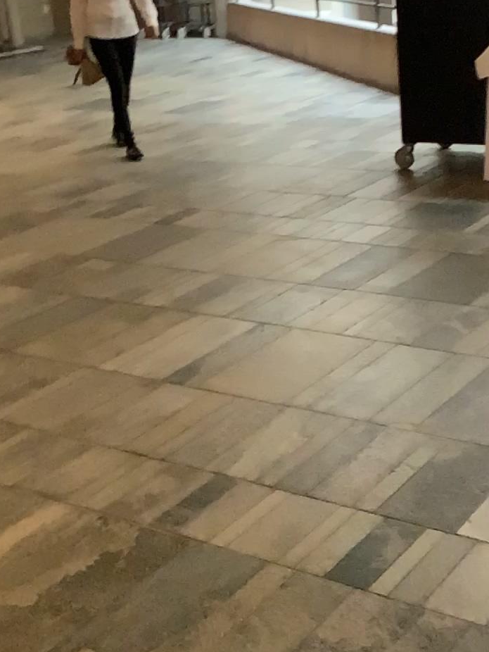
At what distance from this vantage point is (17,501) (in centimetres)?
313

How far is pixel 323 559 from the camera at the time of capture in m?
2.70

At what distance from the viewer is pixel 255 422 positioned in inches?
136

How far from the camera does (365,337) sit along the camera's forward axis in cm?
403

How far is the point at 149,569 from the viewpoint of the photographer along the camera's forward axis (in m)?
2.73

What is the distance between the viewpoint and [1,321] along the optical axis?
4.60m

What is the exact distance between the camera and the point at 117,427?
3.52 m
